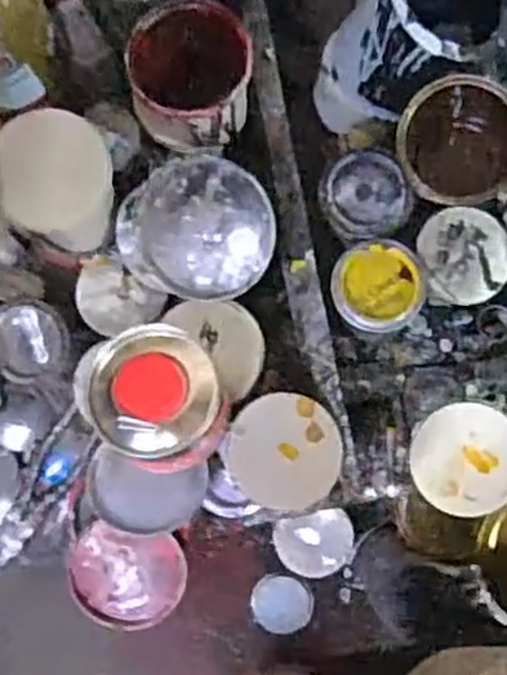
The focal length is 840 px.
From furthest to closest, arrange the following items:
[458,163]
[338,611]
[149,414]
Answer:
1. [338,611]
2. [458,163]
3. [149,414]

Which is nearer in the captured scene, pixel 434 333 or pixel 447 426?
pixel 447 426

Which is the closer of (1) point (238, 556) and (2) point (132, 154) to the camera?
(2) point (132, 154)

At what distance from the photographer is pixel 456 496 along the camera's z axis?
0.672 m

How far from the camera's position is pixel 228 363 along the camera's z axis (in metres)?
0.686

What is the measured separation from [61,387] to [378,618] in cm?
80.5

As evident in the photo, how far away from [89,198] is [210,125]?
11.0cm

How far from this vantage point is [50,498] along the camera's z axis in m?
0.802

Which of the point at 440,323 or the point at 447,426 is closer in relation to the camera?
the point at 447,426

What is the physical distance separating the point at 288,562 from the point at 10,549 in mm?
544

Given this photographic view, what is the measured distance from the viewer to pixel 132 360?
2.068 feet

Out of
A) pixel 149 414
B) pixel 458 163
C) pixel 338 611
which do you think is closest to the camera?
pixel 149 414

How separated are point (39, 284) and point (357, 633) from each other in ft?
2.757

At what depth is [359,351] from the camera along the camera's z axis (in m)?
0.780

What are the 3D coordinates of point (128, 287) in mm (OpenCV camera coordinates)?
(-107, -43, 742)

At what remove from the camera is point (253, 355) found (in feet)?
2.255

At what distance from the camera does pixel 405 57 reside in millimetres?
624

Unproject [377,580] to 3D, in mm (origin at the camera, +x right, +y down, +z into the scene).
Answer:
(199, 389, 1323)

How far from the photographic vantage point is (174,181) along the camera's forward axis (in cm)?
68.6

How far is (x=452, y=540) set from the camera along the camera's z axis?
1.114 m

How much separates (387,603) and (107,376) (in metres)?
0.856

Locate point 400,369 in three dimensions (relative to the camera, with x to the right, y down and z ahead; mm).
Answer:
(137, 30, 767)

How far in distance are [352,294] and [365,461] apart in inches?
6.80
